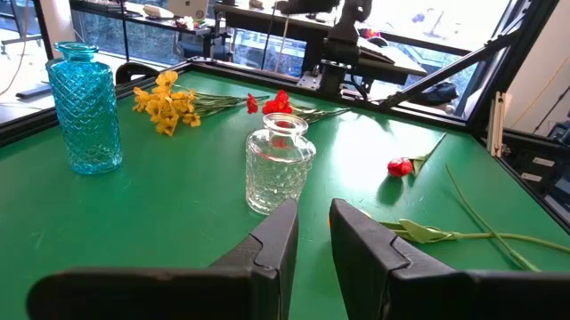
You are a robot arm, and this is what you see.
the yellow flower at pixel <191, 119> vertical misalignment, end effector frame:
4.1 centimetres down.
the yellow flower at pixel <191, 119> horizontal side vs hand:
Left.
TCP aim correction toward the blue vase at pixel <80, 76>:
21.3 centimetres to the left, then 4.1 centimetres up.
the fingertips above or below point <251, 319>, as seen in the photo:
Above.
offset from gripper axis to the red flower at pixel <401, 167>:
16.1 centimetres to the right, then 9.9 centimetres down.
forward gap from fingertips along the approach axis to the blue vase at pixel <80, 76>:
19.4 centimetres.
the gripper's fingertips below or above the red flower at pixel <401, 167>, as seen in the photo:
Below.
